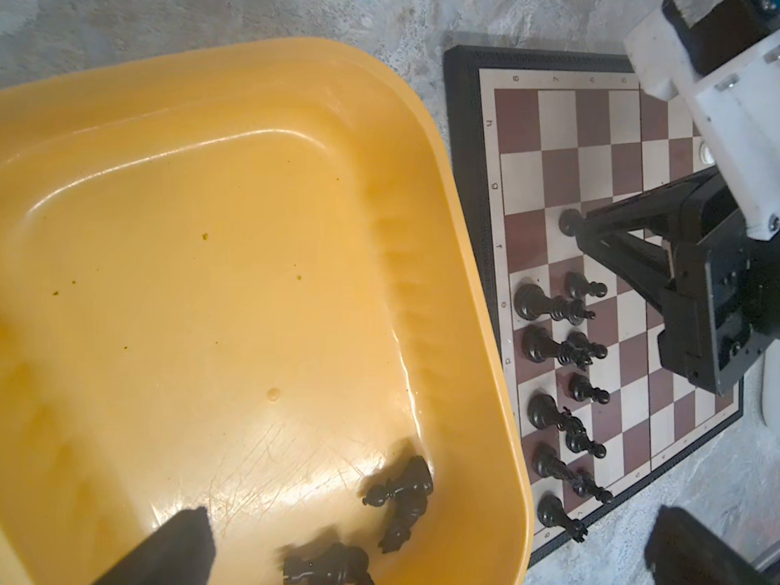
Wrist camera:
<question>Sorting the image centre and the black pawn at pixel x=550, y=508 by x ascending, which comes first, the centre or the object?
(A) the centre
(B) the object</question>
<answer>A</answer>
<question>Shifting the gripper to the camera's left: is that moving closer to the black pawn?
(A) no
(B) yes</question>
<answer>A</answer>
